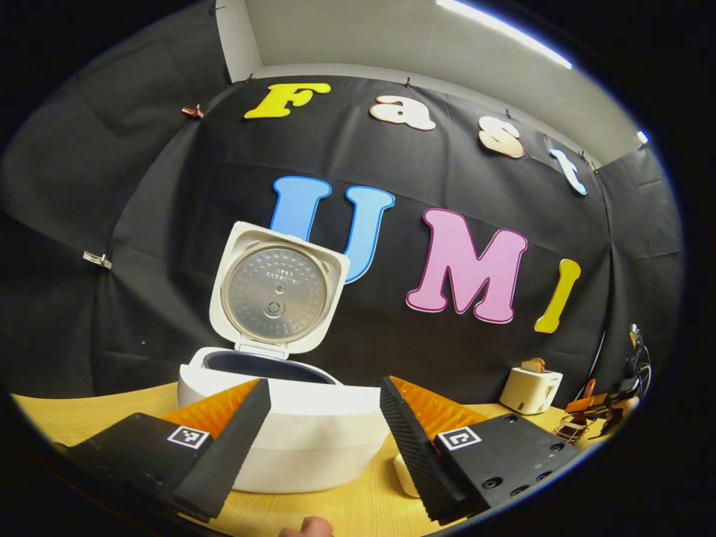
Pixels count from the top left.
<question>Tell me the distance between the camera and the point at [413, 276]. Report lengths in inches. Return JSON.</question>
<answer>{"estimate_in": 23.7}</answer>
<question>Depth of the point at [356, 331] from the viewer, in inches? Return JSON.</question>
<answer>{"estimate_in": 23.6}</answer>
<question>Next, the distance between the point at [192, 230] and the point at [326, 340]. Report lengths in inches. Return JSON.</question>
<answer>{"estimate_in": 21.1}</answer>
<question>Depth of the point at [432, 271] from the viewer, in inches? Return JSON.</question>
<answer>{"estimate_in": 23.5}</answer>
